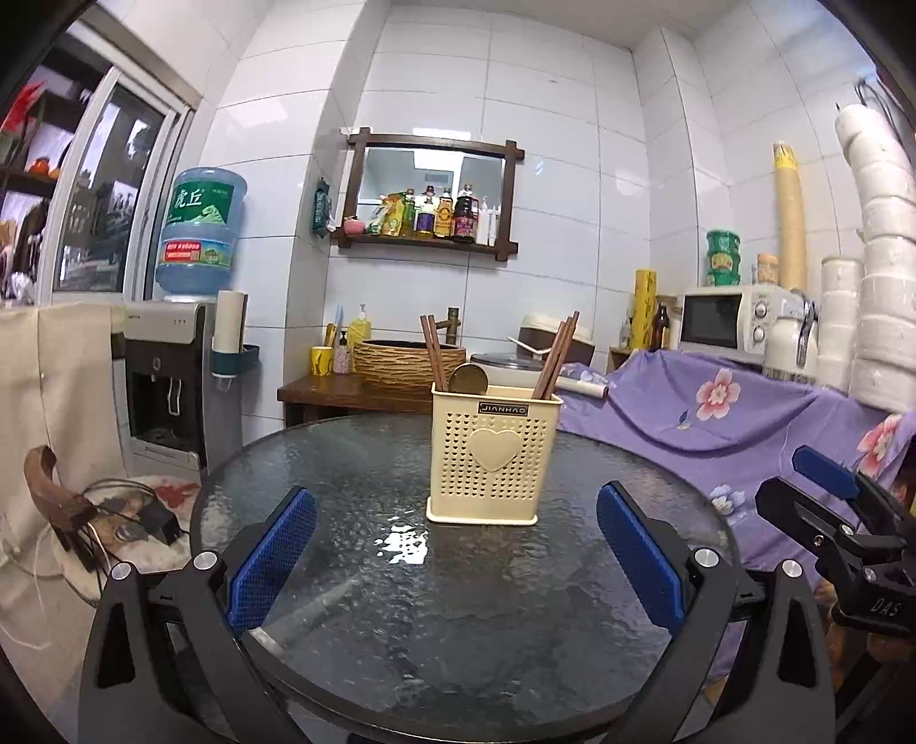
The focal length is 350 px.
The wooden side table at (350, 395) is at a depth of 100.2 cm.
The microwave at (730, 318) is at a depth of 86.8 cm.
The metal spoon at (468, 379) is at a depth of 40.4 cm.
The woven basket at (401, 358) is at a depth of 102.3 cm.
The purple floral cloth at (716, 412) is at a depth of 78.1 cm.
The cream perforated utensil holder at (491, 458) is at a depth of 37.5 cm.
